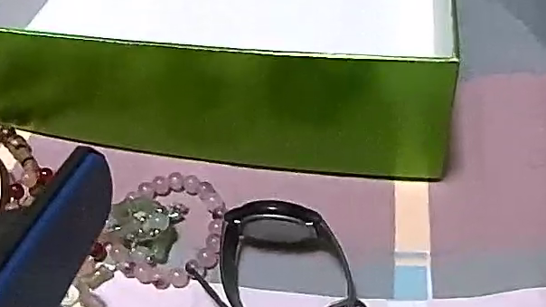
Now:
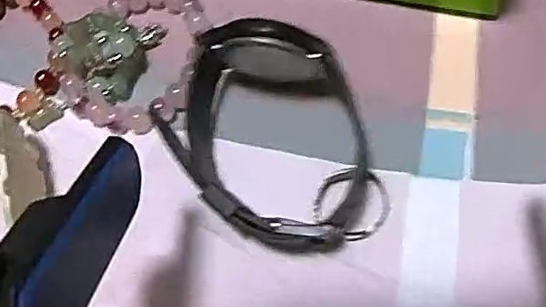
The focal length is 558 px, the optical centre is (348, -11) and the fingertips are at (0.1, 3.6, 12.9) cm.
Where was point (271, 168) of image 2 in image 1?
[284, 304]
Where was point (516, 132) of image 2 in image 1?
[464, 262]
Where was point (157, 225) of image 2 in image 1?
out of view
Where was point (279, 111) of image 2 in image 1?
[284, 263]
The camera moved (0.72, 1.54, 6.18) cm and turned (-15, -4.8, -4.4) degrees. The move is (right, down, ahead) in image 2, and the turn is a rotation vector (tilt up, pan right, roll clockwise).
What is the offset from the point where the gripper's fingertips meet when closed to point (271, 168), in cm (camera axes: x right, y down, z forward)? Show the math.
Match in image 1: (284, 304)
Lens distortion: too large to triangulate
Depth ≈ 15.5 cm
Right of the camera ≈ -2.2 cm
Down from the camera ≈ 5.2 cm
From the fingertips = (right, down, depth) − fingertips = (-2.2, 5.2, 15.5) − (0.1, 3.6, 12.9) = (-2.3, 1.6, 2.6) cm
Between the fingers? no
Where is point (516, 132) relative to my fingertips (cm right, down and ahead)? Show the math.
Match in image 1: (464, 262)
Lens distortion: significant, but it mostly cancels in the depth
Without the rotation = (464, 262) rotated by (15, 4.8, 4.4) degrees = (487, 110)
Shift in x = 487 − 516 = -29 px
Pixels from centre = 487 − 348 = 139 px
Depth = (focal length × move right − pixels from centre × move ahead) ÷ shift = (558 × 0.72 − 139 × 6.18) ÷ (-29) = (401.76 − 859.02) ÷ (-29) = -457.26 ÷ (-29) = 15.8 cm
Right of the camera ≈ 5.0 cm
Down from the camera ≈ 4.3 cm
From the fingertips = (right, down, depth) − fingertips = (5.0, 4.3, 15.8) − (0.1, 3.6, 12.9) = (4.9, 0.7, 2.9) cm
Between the fingers? no
